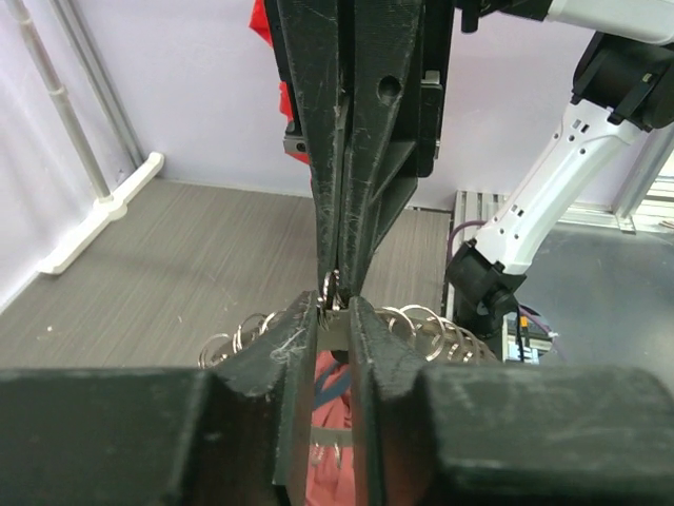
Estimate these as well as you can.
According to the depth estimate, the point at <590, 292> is 631 mm from the camera.
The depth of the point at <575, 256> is 685 mm.
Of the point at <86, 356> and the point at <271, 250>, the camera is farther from the point at <271, 250>.
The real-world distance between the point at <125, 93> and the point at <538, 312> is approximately 880 mm.
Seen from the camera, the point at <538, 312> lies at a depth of 613 mm.
